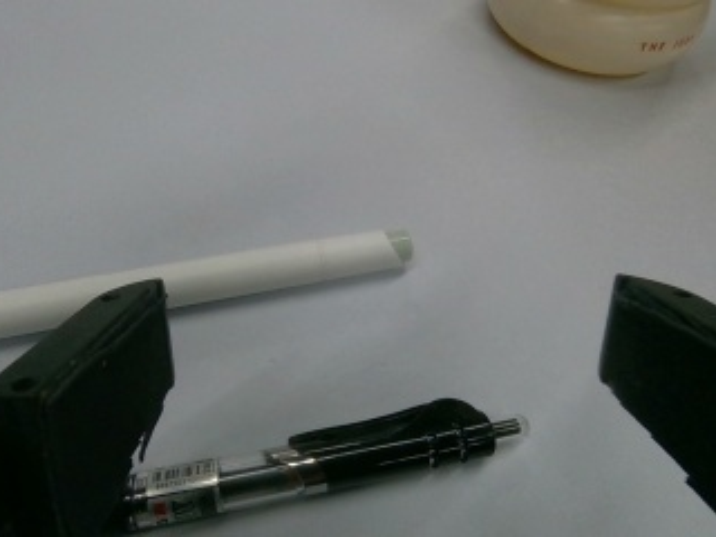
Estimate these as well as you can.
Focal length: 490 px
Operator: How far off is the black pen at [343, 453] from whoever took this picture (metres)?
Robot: Depth: 0.116 m.
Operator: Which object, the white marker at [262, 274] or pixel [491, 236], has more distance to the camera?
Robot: Pixel [491, 236] is farther.
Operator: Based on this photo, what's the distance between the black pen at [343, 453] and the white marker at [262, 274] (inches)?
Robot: 2.2 in
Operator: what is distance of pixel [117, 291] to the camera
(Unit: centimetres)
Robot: 8.5 cm or so.
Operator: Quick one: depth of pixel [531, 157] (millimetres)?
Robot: 196 mm from the camera.
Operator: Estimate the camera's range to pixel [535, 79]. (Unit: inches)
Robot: About 8.9 in.
